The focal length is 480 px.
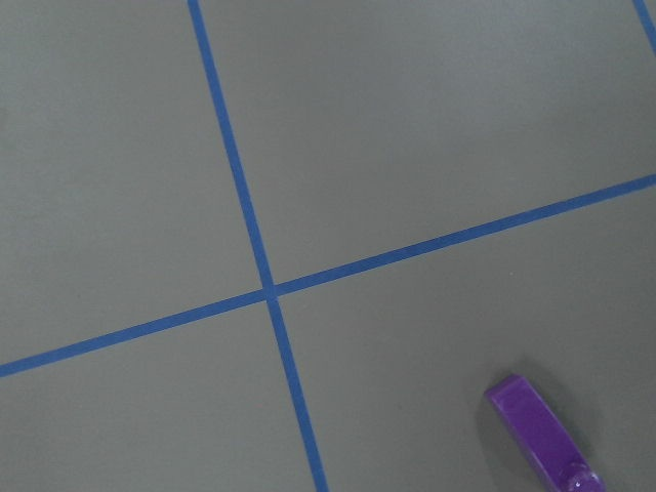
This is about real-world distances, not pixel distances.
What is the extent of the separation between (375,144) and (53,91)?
0.988 ft

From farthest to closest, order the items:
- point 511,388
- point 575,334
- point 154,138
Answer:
point 154,138 > point 575,334 > point 511,388

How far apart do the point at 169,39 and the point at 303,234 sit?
22.5 centimetres

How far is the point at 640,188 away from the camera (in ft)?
1.38

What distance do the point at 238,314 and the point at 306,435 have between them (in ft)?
0.38

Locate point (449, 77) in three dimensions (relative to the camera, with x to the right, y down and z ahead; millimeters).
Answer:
(111, -157, 437)

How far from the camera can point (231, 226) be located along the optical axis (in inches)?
16.55

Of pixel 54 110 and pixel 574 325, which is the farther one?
pixel 54 110

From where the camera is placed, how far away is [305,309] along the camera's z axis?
16.14 inches

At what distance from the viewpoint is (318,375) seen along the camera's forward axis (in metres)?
0.40

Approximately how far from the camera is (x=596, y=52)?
1.441ft

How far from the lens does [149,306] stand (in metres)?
0.41

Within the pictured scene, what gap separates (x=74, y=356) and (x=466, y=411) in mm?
335

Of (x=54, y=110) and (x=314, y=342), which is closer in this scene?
(x=314, y=342)

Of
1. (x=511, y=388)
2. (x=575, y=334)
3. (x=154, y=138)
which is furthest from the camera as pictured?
(x=154, y=138)

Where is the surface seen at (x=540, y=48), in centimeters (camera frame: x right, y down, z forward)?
(19.6, -18.5, 44.0)

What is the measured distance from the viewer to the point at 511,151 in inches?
16.82

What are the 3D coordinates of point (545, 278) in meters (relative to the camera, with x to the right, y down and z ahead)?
(0.187, 0.025, 0.411)

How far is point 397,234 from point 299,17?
0.22m

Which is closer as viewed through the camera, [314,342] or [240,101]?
[314,342]

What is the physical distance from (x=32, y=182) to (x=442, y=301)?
0.38 meters

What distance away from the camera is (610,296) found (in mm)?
409

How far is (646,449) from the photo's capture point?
39.3 centimetres
